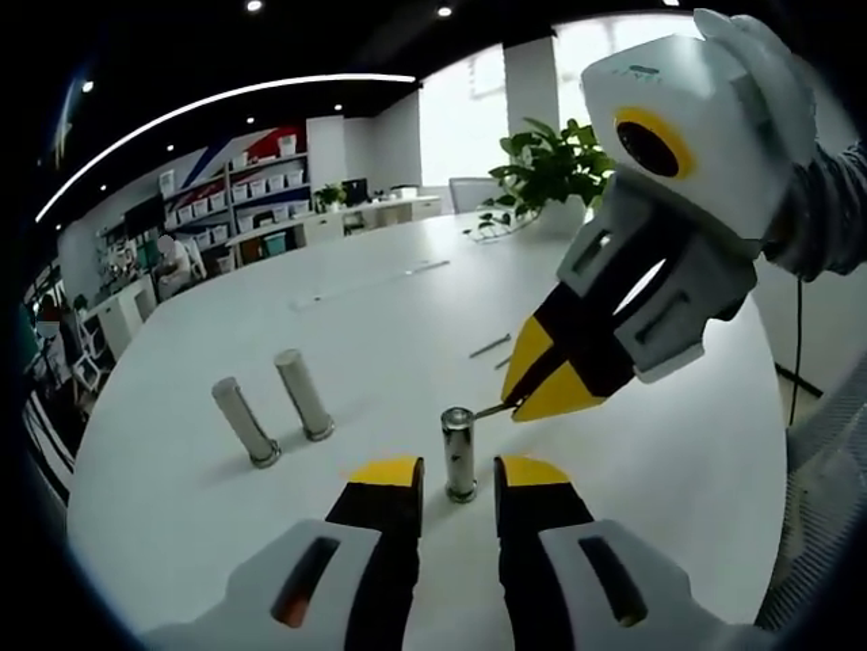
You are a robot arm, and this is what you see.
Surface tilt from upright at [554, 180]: 17 degrees
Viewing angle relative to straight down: 62 degrees
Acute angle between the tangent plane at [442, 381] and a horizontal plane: 0 degrees
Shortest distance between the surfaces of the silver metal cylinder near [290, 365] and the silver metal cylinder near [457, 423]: 9.3cm
